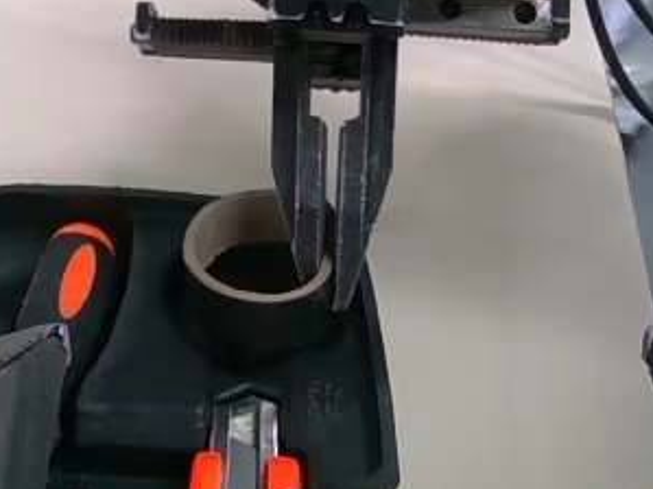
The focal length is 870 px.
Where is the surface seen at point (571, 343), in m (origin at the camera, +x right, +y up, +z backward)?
(0.081, -0.033, -0.288)

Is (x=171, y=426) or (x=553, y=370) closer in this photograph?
(x=171, y=426)

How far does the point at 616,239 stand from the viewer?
1.071 feet

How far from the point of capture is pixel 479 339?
0.28 meters

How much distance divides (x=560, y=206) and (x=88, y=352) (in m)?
0.19

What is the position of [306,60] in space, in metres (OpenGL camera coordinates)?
(-0.005, 0.050, -0.240)

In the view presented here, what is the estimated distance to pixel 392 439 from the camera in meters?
0.22

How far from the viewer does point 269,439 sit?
0.745 feet

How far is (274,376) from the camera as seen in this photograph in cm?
24.3

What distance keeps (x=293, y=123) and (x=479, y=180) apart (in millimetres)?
121

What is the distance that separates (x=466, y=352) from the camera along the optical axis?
281 mm

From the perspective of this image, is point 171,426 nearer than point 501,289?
Yes

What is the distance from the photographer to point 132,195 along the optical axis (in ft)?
0.89

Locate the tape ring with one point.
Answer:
(258, 276)

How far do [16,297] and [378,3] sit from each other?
140 millimetres

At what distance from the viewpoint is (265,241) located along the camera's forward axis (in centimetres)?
27.3

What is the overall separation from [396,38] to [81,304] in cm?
11.4
